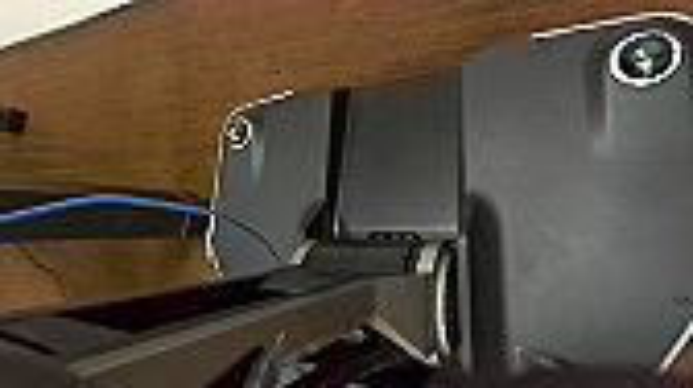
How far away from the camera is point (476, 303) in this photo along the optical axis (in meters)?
0.395

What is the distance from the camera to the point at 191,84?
1045mm

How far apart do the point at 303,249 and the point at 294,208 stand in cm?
12.4

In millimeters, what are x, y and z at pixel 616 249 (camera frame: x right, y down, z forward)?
(262, 55, 360)

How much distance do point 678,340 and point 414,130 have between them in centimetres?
35.3

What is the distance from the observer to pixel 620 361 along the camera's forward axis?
0.341 m

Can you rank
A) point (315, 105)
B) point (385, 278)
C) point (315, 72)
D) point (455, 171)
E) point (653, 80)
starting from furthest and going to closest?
point (315, 72) > point (315, 105) > point (455, 171) > point (653, 80) > point (385, 278)

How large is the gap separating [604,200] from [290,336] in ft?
1.121

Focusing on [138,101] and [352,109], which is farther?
[138,101]

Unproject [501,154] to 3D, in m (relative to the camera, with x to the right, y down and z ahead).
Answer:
(0.175, -0.044, 0.420)

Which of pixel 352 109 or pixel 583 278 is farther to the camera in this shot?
pixel 352 109

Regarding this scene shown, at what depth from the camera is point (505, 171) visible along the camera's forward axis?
1.361 ft

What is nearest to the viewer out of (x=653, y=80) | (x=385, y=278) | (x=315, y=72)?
(x=385, y=278)

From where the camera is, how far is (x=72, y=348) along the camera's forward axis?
0.466 ft

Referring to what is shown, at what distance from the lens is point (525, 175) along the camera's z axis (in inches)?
15.95

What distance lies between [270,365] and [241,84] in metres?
0.924

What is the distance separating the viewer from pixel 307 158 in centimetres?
55.7

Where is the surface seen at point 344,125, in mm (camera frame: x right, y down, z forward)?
(-2, -104, 572)

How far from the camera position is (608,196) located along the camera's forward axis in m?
0.370

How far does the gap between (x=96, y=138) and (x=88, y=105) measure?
0.437ft

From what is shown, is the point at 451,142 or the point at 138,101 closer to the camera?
the point at 451,142

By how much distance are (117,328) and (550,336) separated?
37.1 cm

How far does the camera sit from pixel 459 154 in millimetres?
466
